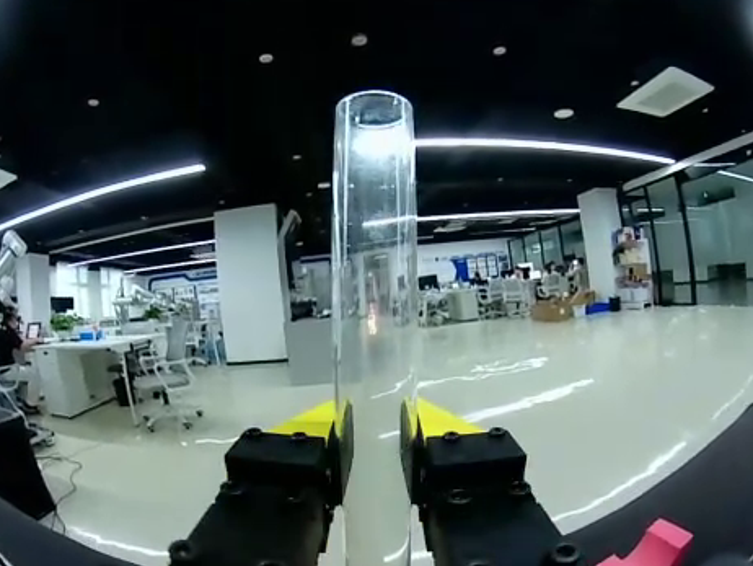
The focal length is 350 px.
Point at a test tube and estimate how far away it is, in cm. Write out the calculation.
Location: (372, 178)
Edges: (336, 380), (414, 380)
Size in the image = 414 - 336 = 78 px
True size ≈ 2.1 cm
Depth = focal length * true size / size in the image = 350 * 2.1 / 78 = 9.4 cm
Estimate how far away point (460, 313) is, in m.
6.440
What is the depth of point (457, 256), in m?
5.932
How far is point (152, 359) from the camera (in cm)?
257.1
